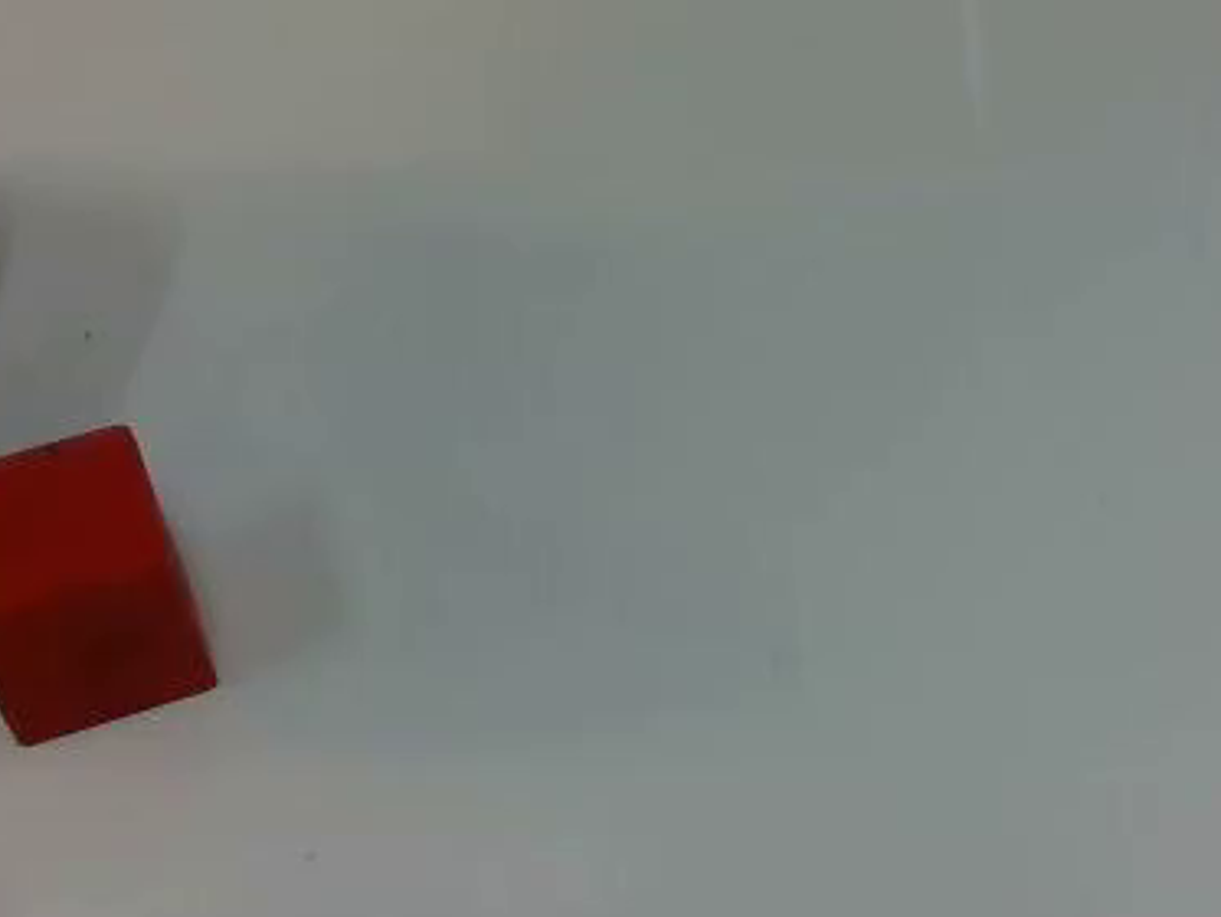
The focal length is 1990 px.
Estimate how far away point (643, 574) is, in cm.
51.5
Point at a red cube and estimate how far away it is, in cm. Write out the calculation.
Pixel: (73, 584)
Edges: (23, 453), (113, 723)
Size in pixels = sqrt((113 - 23)^2 + (723 - 453)^2) = 285 px
Actual size: about 6.8 cm
Distance = focal length * actual size / size in pixels = 1990 * 6.8 / 285 = 47.5 cm
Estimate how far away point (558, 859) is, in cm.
46.0
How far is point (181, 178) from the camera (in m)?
0.628
